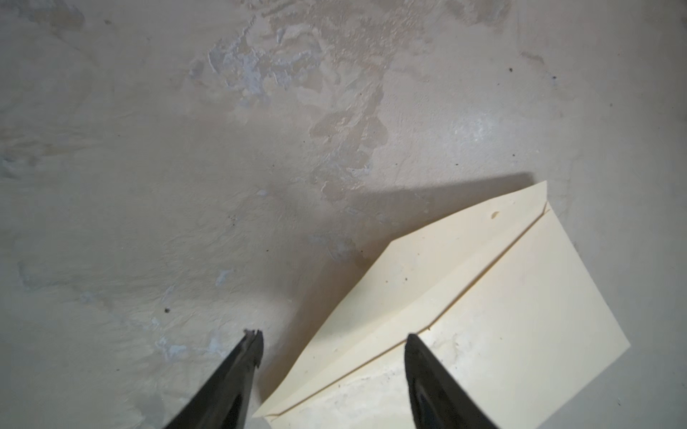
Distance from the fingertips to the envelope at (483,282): twelve centimetres.
